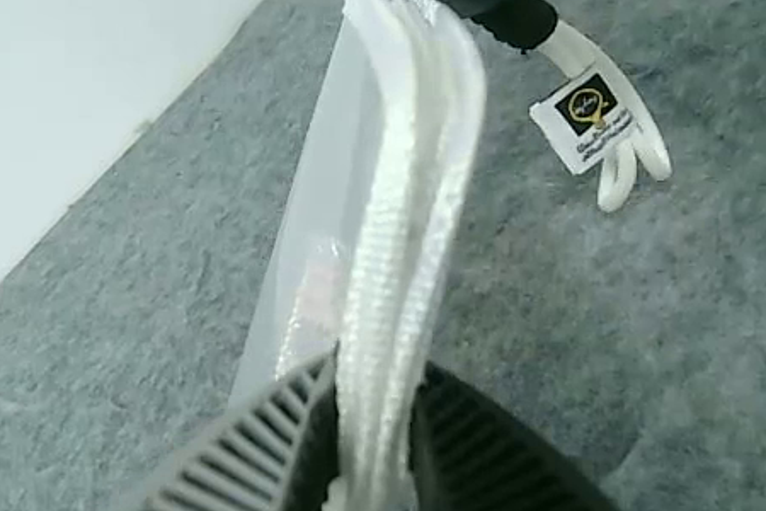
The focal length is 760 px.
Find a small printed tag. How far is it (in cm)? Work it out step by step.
Position in the image: (583, 120)
Edges: (552, 144), (616, 96)
Apparent span = √((616 − 552)² + (144 − 96)²) = 80 px
Physical span ≈ 2.6 cm
Depth = focal length × physical span / apparent span = 760 × 2.6 / 80 = 24.7 cm
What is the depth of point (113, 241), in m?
0.46
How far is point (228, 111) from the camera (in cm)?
47.5
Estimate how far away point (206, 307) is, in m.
0.39
